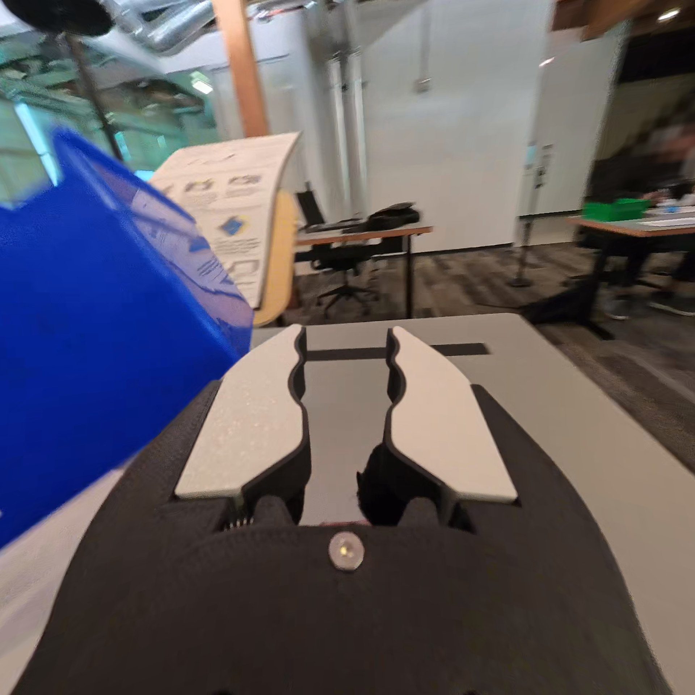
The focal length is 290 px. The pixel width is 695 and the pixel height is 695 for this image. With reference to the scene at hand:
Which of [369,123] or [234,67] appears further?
[369,123]

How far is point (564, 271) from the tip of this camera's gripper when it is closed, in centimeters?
405.1

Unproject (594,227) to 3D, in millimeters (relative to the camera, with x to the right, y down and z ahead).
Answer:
(1668, -814, 1972)

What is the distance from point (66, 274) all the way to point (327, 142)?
4638mm

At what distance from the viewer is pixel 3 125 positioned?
14.032 feet

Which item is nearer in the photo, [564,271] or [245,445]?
[245,445]

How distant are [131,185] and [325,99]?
4.73 meters

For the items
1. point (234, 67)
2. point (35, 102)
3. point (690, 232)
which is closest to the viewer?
point (690, 232)

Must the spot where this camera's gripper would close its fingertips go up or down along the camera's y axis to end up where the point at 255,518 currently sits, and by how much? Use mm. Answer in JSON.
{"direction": "down", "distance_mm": 42}

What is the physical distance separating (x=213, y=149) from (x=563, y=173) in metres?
5.51

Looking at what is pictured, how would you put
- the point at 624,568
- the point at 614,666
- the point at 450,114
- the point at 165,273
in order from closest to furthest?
1. the point at 614,666
2. the point at 165,273
3. the point at 624,568
4. the point at 450,114

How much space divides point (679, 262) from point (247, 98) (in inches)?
135.86

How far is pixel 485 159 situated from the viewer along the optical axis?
3912 mm

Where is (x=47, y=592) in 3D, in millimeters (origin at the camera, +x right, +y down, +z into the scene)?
(-291, 237, 283)

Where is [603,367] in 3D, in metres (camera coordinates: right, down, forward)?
(1.491, 0.115, 1.700)

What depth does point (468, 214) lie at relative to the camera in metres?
4.25

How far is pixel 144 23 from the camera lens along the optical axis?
8.585 ft

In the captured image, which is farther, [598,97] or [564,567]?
[598,97]

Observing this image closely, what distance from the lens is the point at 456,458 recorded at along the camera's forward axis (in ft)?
0.23

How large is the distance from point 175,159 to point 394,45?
438.1 centimetres

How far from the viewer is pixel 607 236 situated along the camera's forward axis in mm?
1879

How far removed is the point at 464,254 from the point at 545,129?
1.94 meters

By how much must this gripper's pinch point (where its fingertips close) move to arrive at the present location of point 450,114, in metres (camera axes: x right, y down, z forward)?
(1.315, -2.960, 3.578)

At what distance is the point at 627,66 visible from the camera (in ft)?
14.04

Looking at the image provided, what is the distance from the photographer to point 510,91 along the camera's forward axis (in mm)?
3564

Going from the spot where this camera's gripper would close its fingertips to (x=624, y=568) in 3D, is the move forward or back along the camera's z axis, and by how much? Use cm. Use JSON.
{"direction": "forward", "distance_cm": 10.4}

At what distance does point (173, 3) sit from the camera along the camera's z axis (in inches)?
99.22
